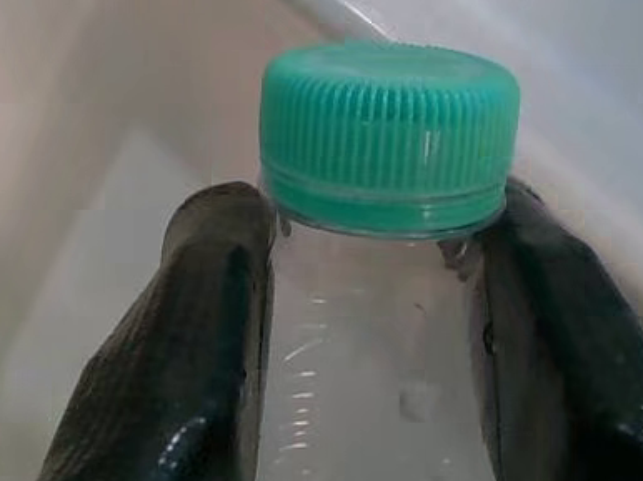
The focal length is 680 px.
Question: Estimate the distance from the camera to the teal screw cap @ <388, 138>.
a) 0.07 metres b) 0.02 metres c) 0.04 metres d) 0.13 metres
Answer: a

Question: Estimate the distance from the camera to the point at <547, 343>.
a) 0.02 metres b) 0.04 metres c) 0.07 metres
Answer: c

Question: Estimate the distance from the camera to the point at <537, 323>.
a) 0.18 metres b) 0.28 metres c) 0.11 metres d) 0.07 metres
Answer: d

